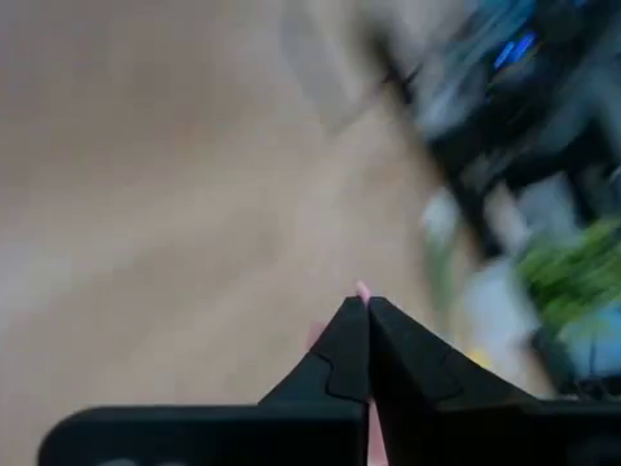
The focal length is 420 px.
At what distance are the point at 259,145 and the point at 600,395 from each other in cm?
51.9

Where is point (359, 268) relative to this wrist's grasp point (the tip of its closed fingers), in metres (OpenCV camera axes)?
(0.030, 0.011, 0.262)

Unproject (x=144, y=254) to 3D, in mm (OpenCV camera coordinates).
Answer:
(-96, 12, 245)

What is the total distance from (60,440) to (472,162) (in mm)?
544

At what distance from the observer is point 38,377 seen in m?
0.191

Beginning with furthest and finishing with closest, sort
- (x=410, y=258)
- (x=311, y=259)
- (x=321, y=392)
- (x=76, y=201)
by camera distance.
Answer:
(x=410, y=258) > (x=311, y=259) > (x=76, y=201) > (x=321, y=392)

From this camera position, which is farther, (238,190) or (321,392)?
(238,190)

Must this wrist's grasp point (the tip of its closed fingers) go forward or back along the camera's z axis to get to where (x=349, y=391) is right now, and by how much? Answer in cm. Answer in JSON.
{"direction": "back", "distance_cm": 5.0}

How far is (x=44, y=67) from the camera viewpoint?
0.245 m

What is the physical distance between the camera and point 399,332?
0.081 metres

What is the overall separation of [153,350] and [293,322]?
0.102m

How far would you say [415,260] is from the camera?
43.7 centimetres

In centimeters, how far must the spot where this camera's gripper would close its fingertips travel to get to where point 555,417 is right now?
7.7

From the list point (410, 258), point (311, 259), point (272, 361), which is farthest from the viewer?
point (410, 258)

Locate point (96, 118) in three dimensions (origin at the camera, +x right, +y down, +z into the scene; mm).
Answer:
(-129, -69, 256)

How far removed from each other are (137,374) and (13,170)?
12.2 centimetres

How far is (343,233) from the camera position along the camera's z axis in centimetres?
37.4

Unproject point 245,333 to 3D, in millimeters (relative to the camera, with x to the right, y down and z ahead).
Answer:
(-42, 65, 272)

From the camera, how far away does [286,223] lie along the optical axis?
0.331 metres

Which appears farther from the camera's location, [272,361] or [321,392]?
[272,361]

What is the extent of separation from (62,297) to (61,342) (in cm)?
2.2

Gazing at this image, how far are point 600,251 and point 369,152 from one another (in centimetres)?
25.2

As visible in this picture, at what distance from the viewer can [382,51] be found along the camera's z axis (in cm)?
56.1

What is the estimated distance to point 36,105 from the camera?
235mm

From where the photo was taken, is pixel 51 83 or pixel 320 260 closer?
pixel 51 83

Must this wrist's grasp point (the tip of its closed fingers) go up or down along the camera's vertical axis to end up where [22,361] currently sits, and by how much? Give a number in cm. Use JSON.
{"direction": "down", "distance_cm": 3.8}

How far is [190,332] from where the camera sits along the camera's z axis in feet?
0.810
